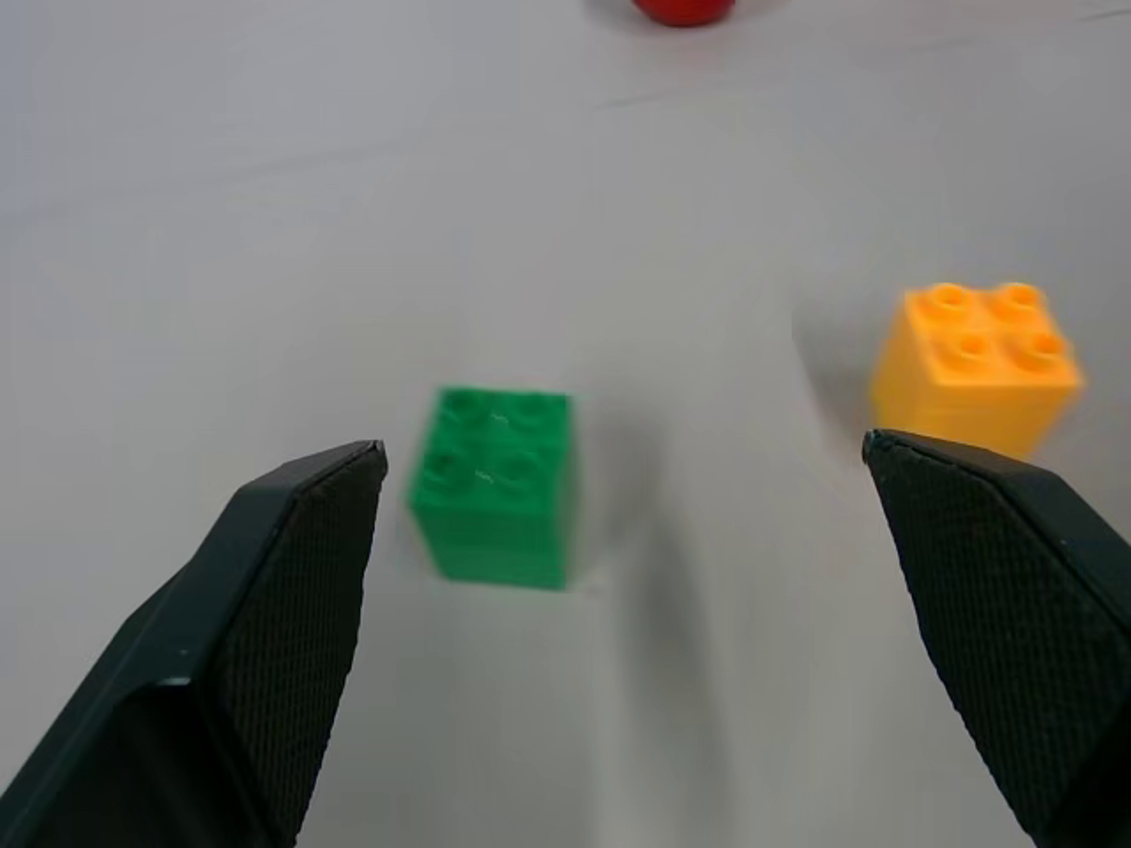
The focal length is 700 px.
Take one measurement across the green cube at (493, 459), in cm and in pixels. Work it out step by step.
Actual span ≈ 4.5 cm
Endpoints: (487, 584), (497, 390)
Span in the image = √((497 - 487)² + (584 - 390)²) = 194 px
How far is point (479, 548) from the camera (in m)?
0.15
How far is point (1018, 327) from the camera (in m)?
0.16
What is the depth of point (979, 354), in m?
0.15
